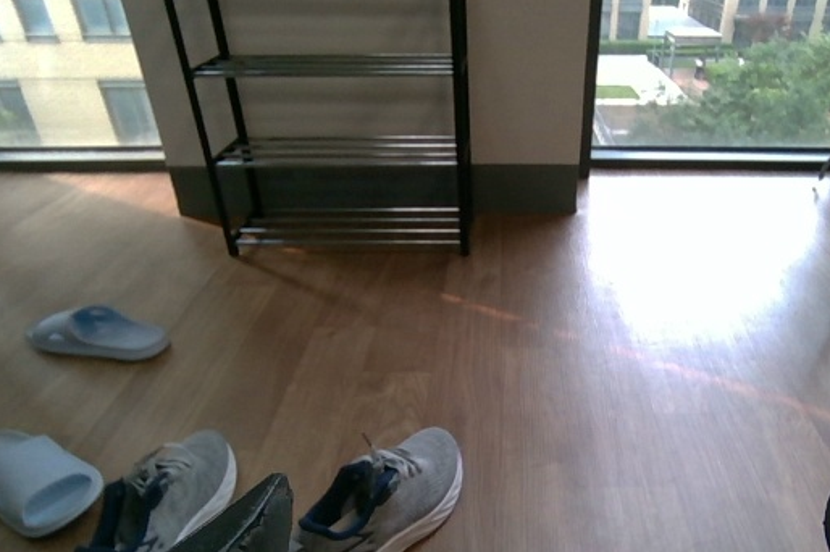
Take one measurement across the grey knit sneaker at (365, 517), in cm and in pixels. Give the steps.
Physical size ≈ 10.4 cm
Edges: (332, 485), (401, 551)
Size in pixels = √((401 - 332)² + (551 - 485)²) = 95 px
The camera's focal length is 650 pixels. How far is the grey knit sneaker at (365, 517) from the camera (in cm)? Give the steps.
Depth = focal length × physical size / size in pixels = 650 × 10.4 / 95 = 71.2 cm
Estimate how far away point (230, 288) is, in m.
1.229
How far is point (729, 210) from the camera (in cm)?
155.0
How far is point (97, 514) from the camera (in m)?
0.745
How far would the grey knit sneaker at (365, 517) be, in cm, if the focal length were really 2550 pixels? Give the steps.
Depth = focal length × physical size / size in pixels = 2550 × 10.4 / 95 = 279.2 cm
